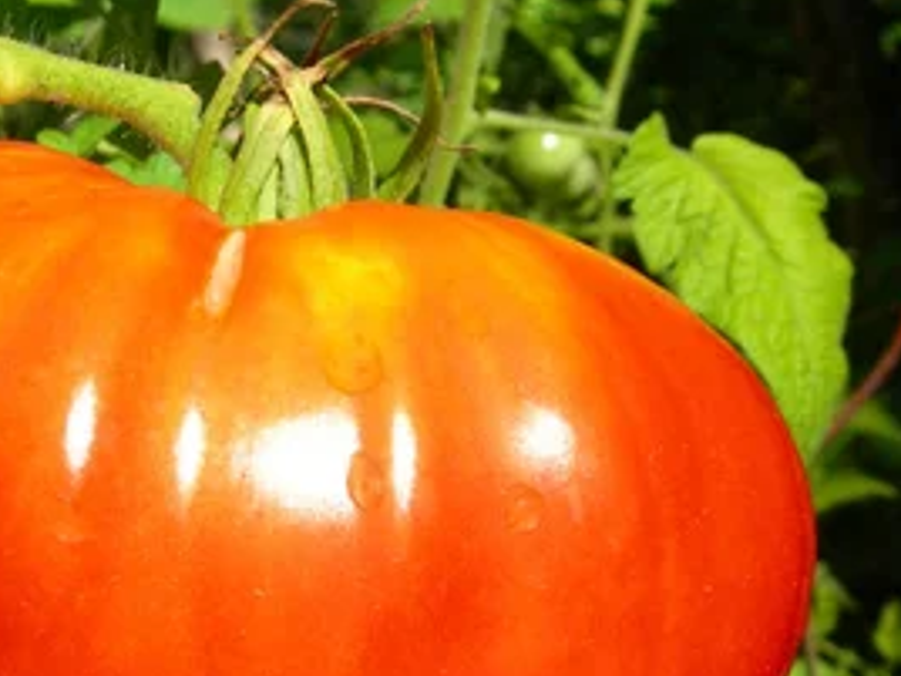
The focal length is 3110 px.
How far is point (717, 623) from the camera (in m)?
0.292
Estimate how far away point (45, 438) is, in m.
0.277
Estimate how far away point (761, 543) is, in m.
0.297
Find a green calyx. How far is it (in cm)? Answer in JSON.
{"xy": [307, 129], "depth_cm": 30.7}
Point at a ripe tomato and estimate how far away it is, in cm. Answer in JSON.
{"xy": [230, 549], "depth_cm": 27.6}
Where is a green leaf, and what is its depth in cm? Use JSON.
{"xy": [748, 260], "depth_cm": 36.0}
